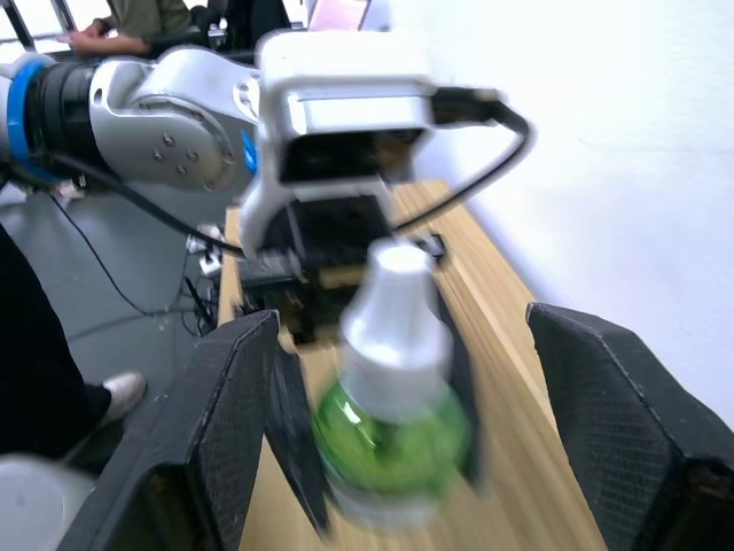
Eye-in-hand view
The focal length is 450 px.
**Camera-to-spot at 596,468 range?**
75 millimetres

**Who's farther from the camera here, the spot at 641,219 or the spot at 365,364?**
the spot at 641,219

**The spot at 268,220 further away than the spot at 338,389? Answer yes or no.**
yes

